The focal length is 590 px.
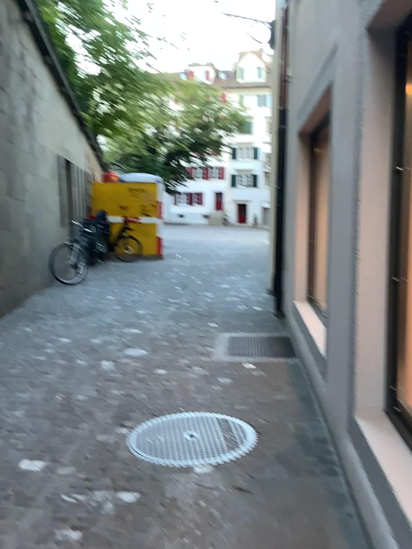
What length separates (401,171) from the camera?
101 inches

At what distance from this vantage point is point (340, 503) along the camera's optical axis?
261cm

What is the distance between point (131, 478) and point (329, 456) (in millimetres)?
1004

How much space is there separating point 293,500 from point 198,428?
3.22 ft

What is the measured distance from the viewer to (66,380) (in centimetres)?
442

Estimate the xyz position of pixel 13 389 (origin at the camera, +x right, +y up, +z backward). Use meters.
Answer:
(-1.33, -0.79, -4.17)

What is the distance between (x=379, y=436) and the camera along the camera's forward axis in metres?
2.46

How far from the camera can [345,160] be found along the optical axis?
9.49 ft

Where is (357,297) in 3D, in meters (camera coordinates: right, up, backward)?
(0.68, -0.10, -2.68)

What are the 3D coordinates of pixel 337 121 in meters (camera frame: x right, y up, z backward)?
(0.72, 0.83, -3.17)

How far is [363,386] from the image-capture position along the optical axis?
270 cm

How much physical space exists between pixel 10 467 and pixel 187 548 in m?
1.12

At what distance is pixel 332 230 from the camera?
321cm

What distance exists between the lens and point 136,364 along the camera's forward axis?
495 centimetres

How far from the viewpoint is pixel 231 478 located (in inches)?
114
